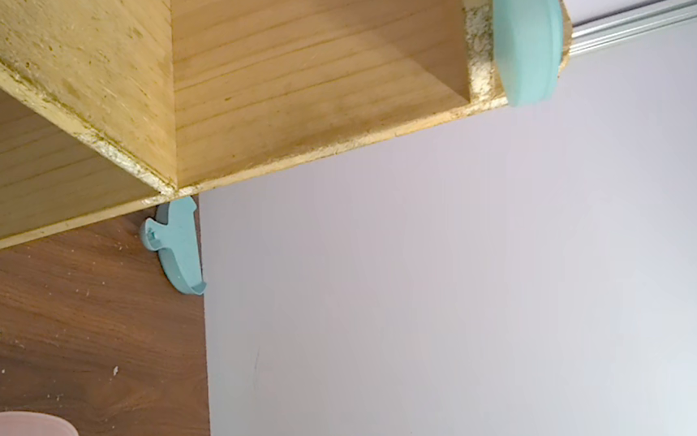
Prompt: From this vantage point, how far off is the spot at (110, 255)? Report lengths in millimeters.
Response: about 635 millimeters

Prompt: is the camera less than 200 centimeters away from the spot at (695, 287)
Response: yes

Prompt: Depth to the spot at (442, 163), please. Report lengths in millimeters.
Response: about 844 millimeters

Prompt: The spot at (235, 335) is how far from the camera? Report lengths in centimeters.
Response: about 84.6 centimeters

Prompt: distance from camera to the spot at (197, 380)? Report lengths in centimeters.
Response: about 79.3 centimeters

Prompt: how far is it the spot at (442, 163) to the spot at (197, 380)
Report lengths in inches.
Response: about 18.4 inches

